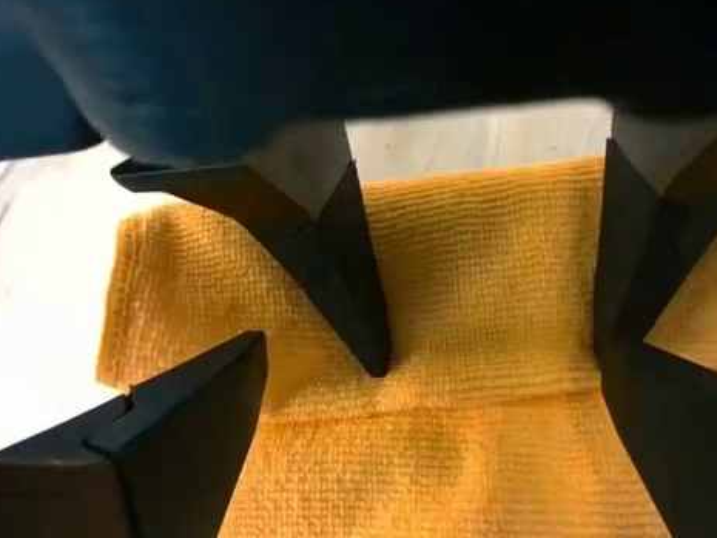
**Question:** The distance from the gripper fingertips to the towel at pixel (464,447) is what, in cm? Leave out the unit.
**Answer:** 2.5

